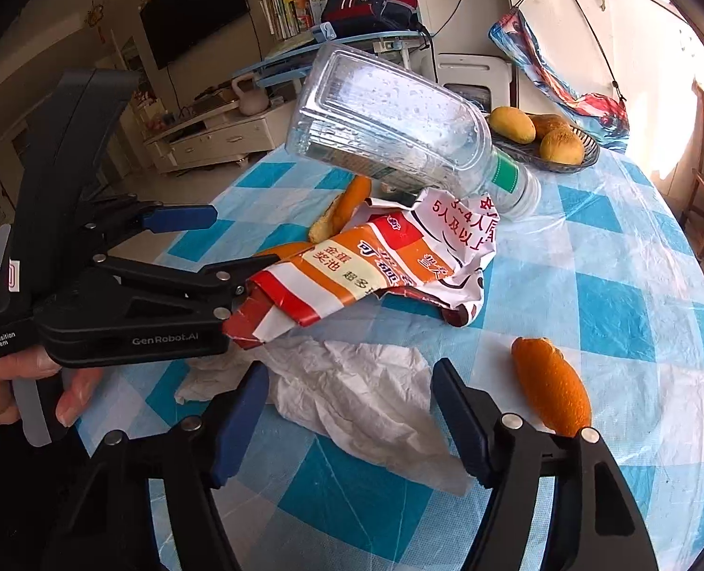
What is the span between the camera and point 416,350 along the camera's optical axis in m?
0.127

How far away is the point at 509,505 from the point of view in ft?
0.133

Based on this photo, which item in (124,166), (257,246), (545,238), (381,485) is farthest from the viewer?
(124,166)

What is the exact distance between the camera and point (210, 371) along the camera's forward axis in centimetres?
13.4

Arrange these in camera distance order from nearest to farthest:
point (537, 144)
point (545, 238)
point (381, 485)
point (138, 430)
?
point (381, 485)
point (138, 430)
point (545, 238)
point (537, 144)

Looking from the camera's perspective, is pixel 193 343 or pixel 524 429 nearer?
pixel 524 429

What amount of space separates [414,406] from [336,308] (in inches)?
2.03

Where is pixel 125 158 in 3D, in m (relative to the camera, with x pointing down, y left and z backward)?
(-2.017, 3.520, -3.143)

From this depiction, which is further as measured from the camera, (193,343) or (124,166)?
(124,166)

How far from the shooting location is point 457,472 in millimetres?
85

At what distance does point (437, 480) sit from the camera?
87 mm

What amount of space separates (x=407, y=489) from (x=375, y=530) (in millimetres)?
21

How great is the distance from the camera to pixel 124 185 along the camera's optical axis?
276.0cm

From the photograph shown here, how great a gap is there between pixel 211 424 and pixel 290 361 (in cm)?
6.2

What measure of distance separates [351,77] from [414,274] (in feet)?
0.318

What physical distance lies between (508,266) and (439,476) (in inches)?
4.81

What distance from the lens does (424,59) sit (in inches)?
33.38

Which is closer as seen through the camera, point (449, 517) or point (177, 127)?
point (449, 517)

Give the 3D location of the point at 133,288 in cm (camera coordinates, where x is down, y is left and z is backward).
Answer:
(0.1, 9.0, -9.5)

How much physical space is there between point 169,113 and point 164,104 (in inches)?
15.29

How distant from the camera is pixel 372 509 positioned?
87mm

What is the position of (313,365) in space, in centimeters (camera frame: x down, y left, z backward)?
(3.6, 1.7, -12.6)

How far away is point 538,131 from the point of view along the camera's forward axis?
240 millimetres
